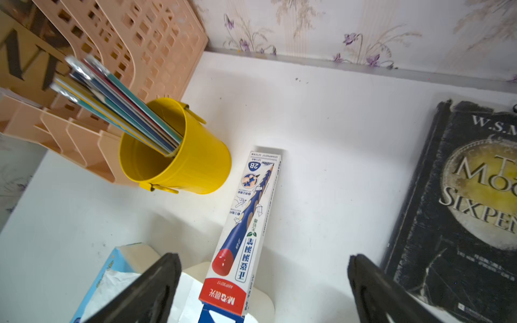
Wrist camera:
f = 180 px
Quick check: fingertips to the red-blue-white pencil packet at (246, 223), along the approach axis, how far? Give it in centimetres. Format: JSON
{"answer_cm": 10.0}
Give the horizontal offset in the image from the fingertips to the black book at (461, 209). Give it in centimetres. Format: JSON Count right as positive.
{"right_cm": 21.6}
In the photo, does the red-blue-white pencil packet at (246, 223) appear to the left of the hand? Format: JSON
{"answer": true}
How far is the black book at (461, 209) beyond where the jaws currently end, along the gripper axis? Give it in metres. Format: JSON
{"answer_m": 0.092}
